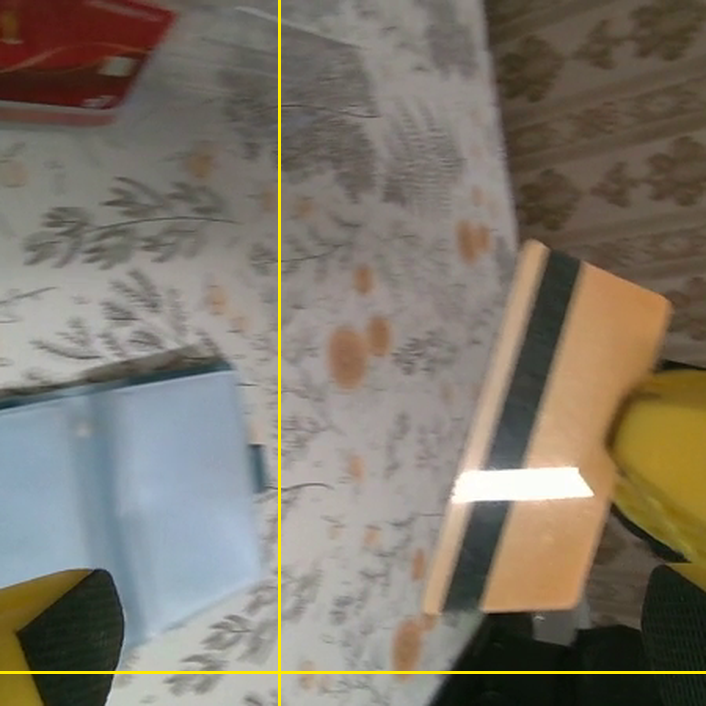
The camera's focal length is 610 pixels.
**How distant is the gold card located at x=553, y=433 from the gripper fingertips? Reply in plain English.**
Measured at the fingertips, my distance to the gold card located at x=553, y=433 is 2.7 inches.

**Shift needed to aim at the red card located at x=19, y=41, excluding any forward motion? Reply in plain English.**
The sideways and vertical offset from the gripper's axis to the red card located at x=19, y=41 is 4.2 inches to the left and 3.2 inches up.

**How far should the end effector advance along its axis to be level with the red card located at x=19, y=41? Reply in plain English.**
The forward offset of the red card located at x=19, y=41 from the gripper's fingertips along the gripper's axis is 5.3 inches.

